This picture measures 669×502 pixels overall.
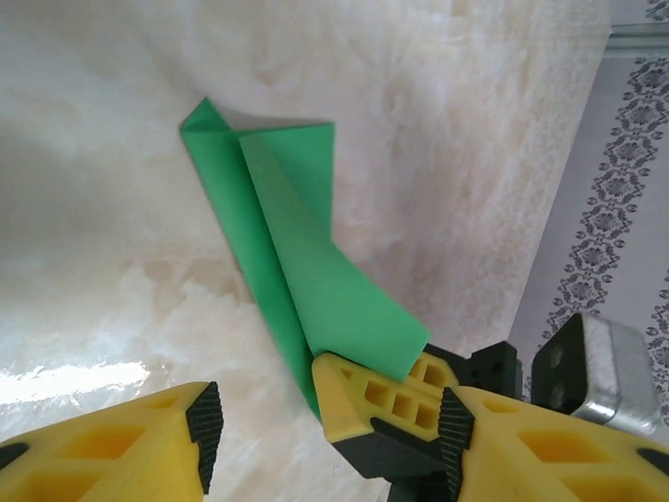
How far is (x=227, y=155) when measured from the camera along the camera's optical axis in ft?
0.464

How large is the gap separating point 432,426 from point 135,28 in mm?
178

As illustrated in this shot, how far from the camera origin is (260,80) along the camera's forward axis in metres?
0.144

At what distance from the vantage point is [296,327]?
7.50 inches

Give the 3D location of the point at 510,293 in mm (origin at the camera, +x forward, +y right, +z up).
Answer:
(577, 258, -55)

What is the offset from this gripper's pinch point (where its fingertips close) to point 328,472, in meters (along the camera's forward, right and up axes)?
(0.182, 0.000, -0.113)

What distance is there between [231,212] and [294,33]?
0.227 feet

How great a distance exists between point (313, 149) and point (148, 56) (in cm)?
7.6

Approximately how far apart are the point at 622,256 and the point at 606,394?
25.69 inches

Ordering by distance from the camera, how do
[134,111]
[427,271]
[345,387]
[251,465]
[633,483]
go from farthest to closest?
[427,271] > [251,465] > [345,387] > [134,111] > [633,483]

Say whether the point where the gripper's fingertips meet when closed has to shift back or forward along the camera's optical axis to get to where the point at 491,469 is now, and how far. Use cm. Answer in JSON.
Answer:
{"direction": "back", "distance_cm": 2.7}

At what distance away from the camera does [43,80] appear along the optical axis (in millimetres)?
95

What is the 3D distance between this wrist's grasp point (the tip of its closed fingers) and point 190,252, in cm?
7.6

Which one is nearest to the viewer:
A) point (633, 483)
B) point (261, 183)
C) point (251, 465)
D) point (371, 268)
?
point (633, 483)

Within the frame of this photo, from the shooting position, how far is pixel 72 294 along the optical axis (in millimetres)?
114

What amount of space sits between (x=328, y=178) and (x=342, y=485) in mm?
235

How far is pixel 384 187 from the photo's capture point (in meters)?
0.229

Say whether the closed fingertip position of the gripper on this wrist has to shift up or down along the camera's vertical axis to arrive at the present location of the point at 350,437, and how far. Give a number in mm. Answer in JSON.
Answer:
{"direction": "down", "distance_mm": 45}

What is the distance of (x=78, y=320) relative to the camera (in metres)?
0.118

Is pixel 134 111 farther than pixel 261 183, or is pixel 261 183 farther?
pixel 261 183

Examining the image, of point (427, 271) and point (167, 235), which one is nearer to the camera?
point (167, 235)

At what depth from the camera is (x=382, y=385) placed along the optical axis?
0.180 m

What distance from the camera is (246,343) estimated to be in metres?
0.176

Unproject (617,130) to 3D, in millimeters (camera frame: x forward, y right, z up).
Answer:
(681, 485, 208)

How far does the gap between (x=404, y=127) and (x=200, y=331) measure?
0.503 feet

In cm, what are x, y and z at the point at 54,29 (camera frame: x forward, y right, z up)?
(9.5, -6.3, 5.2)

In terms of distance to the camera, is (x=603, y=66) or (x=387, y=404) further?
(x=603, y=66)
